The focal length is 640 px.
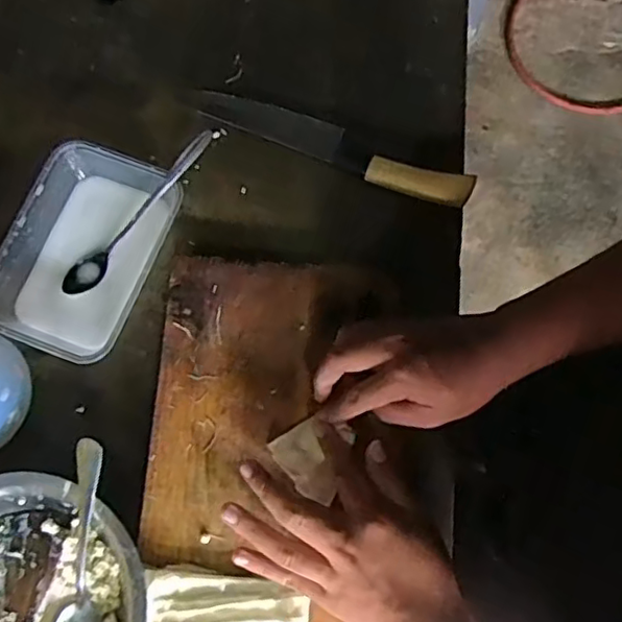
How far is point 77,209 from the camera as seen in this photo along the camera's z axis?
1.875 feet

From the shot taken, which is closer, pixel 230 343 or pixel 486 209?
pixel 230 343

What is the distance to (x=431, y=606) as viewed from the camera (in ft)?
1.332

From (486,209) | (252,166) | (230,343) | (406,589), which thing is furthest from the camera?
(486,209)

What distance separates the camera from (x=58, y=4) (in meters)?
0.613

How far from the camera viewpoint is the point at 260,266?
0.527 meters

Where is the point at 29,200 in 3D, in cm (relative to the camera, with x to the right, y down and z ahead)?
(-23.1, -9.1, 52.2)

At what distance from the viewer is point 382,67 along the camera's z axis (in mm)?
596

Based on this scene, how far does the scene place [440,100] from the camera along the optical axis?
581 millimetres

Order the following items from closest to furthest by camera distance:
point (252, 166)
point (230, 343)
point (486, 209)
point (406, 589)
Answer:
point (406, 589) < point (230, 343) < point (252, 166) < point (486, 209)

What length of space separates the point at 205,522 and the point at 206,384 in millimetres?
103

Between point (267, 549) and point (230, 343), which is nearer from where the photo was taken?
point (267, 549)

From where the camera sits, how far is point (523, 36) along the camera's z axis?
1.532 meters

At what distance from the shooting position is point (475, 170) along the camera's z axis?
1.446 m

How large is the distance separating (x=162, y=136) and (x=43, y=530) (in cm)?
34.6

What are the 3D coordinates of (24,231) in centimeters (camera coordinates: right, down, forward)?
(-23.5, -6.6, 52.1)

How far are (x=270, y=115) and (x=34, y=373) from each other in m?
0.302

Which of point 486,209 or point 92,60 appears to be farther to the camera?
point 486,209

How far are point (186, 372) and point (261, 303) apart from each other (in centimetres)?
8.1

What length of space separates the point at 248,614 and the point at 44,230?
342mm

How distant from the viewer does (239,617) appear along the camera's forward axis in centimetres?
44.6

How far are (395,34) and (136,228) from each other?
0.310 metres

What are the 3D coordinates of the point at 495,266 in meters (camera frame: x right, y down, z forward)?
(0.401, -0.097, 1.384)
